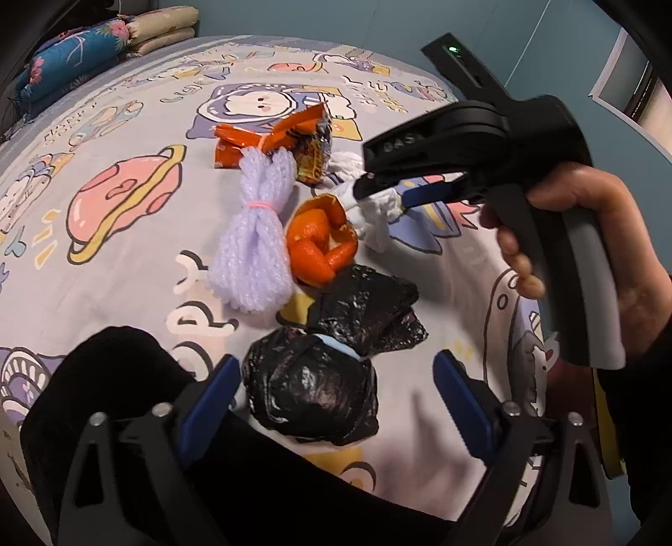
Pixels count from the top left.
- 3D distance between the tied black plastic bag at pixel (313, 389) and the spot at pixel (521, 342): 206 mm
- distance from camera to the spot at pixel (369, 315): 140 mm
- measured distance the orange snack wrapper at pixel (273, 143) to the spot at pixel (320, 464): 256 mm
